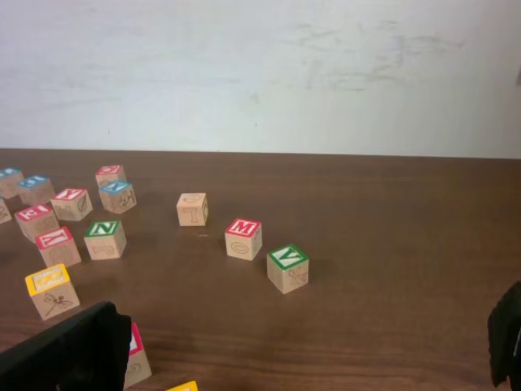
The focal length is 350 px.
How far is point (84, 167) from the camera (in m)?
0.573
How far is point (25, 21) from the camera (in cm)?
53.5
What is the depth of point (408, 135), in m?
0.603
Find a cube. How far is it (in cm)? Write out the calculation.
Location: (50, 288)
Edge pixels: (43, 270), (60, 313)
Span in the image = √((60 − 43)² + (313 − 270)²) = 46 px
True span ≈ 4.1 cm
Distance = focal length × true span / span in the image = 350 × 4.1 / 46 = 31.2 cm
